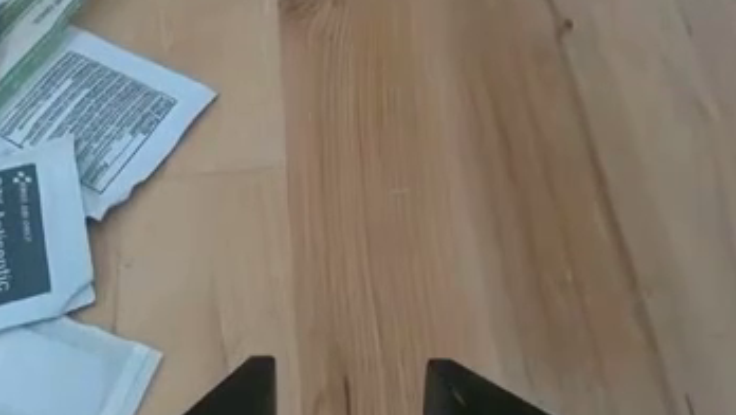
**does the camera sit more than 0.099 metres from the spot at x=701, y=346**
yes

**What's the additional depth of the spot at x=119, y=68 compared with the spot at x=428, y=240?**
0.029 metres

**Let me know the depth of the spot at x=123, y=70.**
0.193 metres

